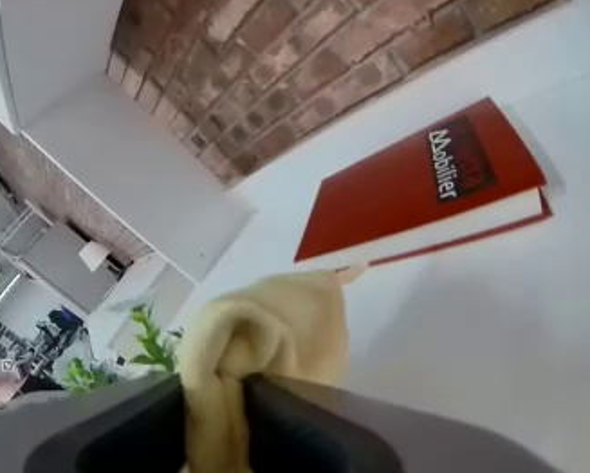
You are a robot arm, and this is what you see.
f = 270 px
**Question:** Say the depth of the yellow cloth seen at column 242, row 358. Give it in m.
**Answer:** about 0.099 meters

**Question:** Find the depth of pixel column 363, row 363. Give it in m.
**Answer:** about 0.224 meters

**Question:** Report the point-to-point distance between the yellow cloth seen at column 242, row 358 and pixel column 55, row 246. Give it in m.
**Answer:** about 2.584 meters

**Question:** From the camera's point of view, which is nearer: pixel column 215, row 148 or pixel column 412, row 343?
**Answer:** pixel column 412, row 343

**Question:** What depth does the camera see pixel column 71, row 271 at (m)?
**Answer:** about 1.777 meters

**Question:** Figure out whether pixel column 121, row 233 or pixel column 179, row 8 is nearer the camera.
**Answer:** pixel column 179, row 8

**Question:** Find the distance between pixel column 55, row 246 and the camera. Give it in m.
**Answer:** about 1.737 meters

